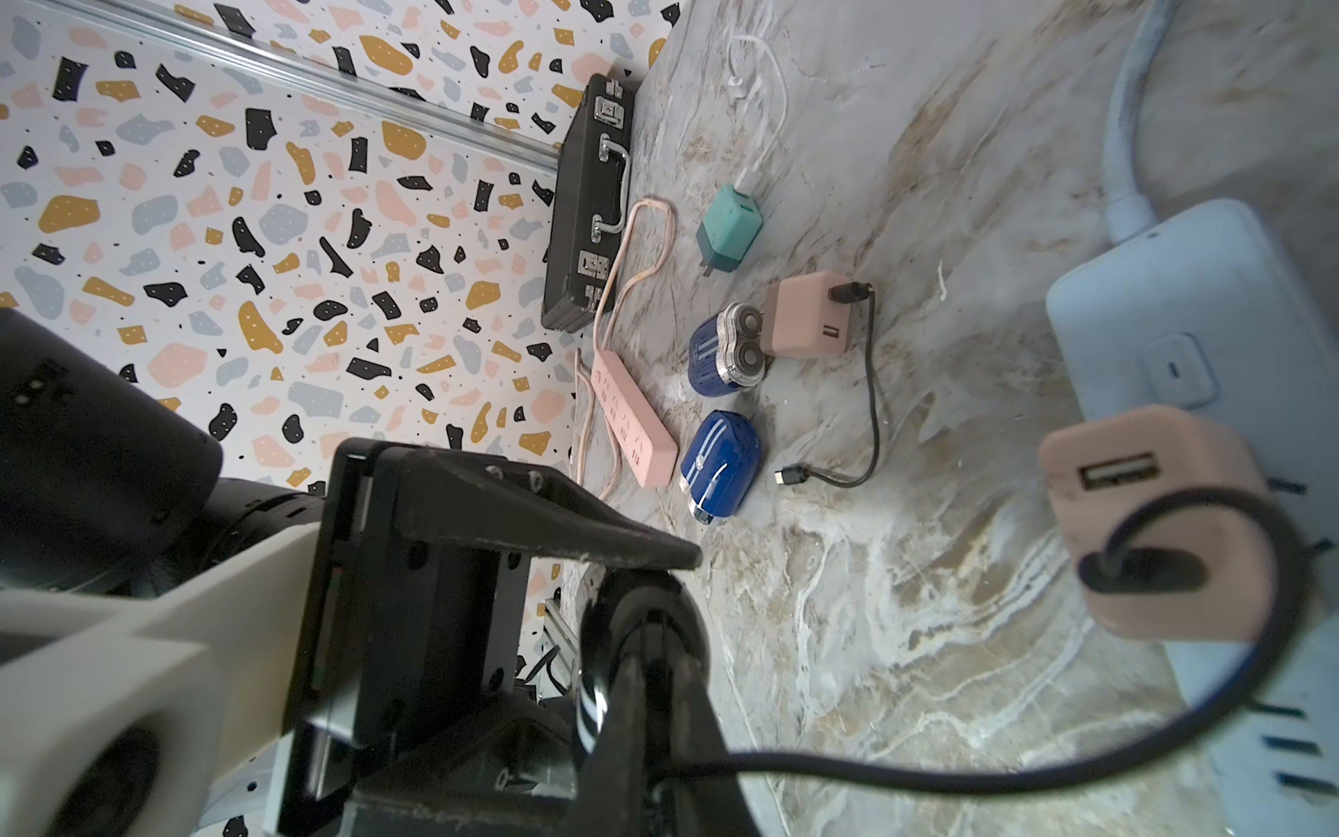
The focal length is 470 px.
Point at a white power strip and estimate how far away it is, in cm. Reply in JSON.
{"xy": [1195, 326], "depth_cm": 11.6}
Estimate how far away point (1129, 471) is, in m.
0.09
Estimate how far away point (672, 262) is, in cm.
48.1
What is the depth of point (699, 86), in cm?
46.4
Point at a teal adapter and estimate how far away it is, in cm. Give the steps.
Location: (728, 229)
Edges: (704, 216), (751, 244)
Size in pixels = √((751 − 704)² + (244 − 216)²) = 55 px
Real size ≈ 4.2 cm
Depth = focal length × real size / size in pixels = 470 × 4.2 / 55 = 35.9 cm
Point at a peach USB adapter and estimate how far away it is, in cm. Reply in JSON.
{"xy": [1160, 522], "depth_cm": 8.6}
